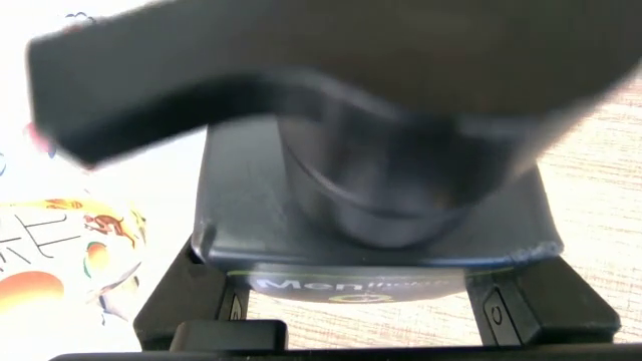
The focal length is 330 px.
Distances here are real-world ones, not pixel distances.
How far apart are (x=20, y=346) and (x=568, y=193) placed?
0.30 metres

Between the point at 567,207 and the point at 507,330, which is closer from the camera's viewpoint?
the point at 507,330

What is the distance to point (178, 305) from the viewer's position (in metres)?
0.07

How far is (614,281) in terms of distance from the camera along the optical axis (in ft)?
0.60

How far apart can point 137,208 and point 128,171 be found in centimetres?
2.8

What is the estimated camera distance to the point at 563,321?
0.07 meters

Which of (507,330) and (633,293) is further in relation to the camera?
(633,293)

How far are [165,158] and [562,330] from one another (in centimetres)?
22.4

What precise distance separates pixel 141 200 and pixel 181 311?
0.17 meters

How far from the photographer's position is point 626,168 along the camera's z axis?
0.607ft

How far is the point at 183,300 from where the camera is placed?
0.249 ft

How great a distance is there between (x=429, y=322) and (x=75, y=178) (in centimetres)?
24.8

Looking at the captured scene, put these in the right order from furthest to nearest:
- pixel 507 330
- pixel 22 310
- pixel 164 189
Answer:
pixel 164 189 → pixel 22 310 → pixel 507 330

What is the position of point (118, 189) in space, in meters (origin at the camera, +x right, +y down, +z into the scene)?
(-0.139, 0.006, 0.224)

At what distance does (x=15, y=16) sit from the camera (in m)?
0.21

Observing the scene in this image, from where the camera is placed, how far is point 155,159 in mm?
224

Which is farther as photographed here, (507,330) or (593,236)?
(593,236)

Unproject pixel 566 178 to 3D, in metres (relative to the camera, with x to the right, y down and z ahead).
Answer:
(0.145, 0.000, 0.190)

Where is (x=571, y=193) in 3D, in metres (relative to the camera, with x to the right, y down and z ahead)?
(0.147, 0.008, 0.189)

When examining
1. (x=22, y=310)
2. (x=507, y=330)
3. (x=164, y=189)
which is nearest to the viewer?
(x=507, y=330)

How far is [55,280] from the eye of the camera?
0.542ft

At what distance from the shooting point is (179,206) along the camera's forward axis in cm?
21.1

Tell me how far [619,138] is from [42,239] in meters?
0.32
